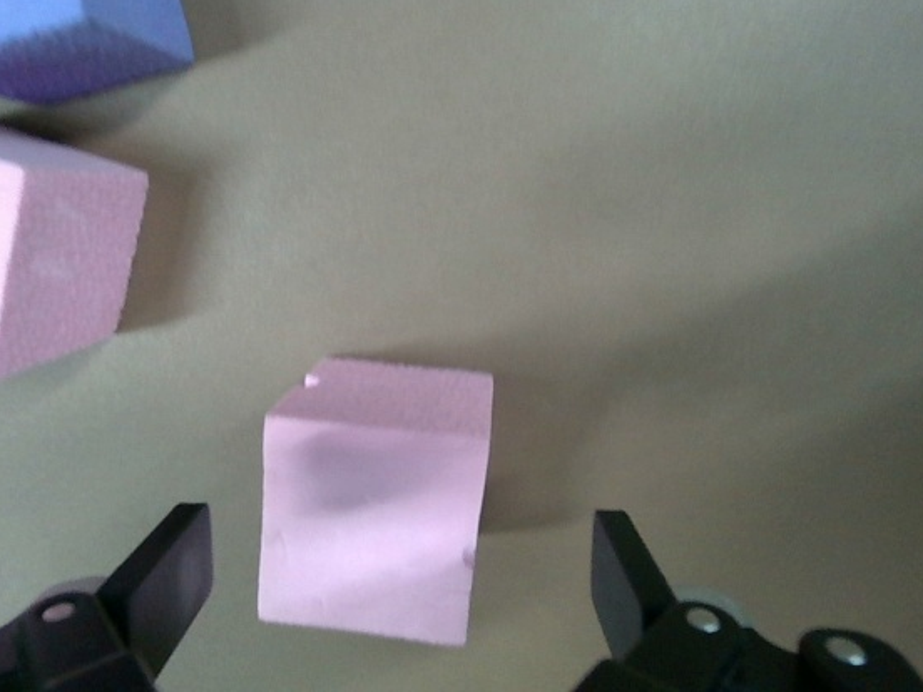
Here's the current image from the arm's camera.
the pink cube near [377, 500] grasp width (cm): 5.8
